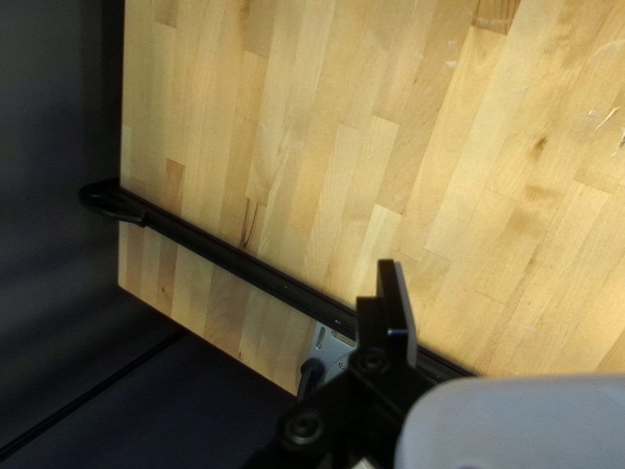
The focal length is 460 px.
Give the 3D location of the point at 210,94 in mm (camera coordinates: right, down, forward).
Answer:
(-104, -144, 479)

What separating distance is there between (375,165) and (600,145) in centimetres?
17.6

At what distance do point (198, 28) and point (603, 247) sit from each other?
1.360 feet

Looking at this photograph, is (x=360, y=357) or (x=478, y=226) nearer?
(x=360, y=357)

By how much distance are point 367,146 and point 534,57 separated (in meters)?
0.148

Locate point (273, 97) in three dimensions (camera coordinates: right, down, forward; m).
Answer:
(-0.037, -0.131, 0.442)

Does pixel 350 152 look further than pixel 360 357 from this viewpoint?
Yes

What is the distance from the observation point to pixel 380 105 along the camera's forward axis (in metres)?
0.390

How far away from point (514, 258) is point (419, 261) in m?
0.083

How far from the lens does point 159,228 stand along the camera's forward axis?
0.553 metres

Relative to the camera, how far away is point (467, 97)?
1.153 ft

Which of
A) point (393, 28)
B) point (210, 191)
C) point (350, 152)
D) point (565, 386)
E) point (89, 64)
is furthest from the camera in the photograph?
point (89, 64)

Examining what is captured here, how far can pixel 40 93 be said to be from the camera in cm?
61.9

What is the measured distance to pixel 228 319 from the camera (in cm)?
57.5

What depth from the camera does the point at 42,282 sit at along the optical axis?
2.366 ft

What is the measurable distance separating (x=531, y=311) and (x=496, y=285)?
0.115ft

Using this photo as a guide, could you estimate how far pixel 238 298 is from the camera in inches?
21.80

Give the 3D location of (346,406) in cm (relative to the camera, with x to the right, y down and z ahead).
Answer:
(0.7, 3.8, 9.9)

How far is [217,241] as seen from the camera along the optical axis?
532mm

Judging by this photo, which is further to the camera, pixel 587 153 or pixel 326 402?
pixel 587 153

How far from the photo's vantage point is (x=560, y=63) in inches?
12.34

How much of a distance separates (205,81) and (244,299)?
24.6 cm

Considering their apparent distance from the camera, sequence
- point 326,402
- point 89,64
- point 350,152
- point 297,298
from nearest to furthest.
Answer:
1. point 326,402
2. point 350,152
3. point 297,298
4. point 89,64
